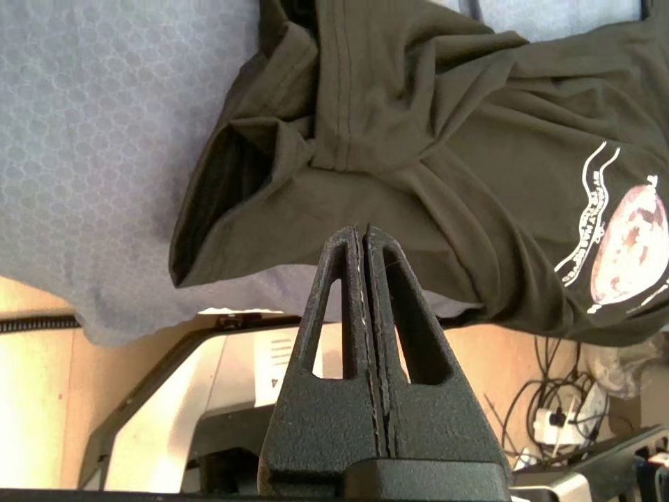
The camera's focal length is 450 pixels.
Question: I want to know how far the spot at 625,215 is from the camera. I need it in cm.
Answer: Roughly 42.6 centimeters.

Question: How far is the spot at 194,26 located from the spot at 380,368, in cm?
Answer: They're about 20.0 centimeters apart.

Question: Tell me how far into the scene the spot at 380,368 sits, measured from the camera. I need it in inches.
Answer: Maybe 3.4 inches.

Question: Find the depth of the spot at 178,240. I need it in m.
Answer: Its depth is about 0.211 meters.

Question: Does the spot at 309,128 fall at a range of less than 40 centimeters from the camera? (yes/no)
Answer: Yes

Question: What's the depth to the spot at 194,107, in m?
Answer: It's about 0.223 meters away.

